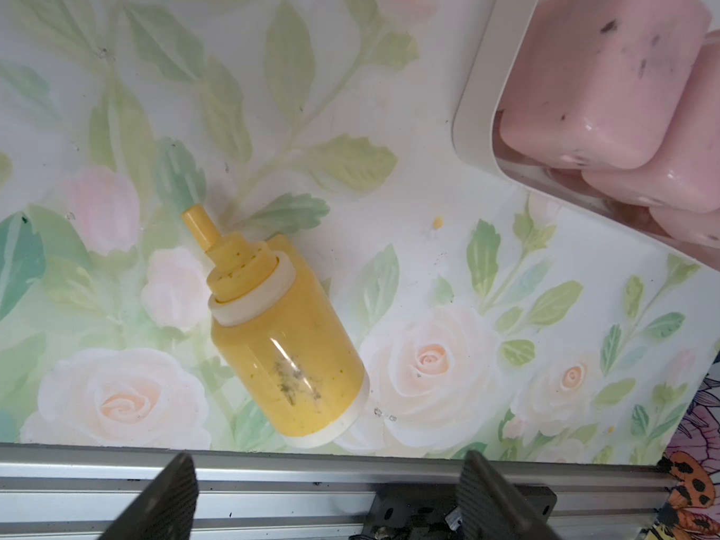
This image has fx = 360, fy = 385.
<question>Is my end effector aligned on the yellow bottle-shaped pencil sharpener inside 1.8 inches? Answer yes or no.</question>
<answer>Yes.</answer>
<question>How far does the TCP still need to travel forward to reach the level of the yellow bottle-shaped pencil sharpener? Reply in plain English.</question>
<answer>In the gripper's forward direction, the gap from the tips to the yellow bottle-shaped pencil sharpener measures 1.6 inches.</answer>
